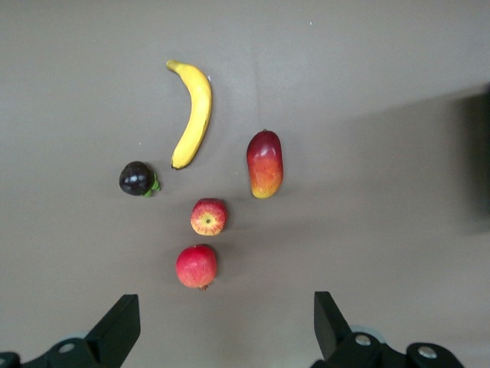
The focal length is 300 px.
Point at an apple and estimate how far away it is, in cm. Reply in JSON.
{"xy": [208, 218], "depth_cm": 52.1}
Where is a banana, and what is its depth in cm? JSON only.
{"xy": [193, 115], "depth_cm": 50.9}
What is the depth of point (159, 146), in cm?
55.8
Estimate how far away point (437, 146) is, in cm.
55.5
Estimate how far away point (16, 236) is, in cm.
59.0
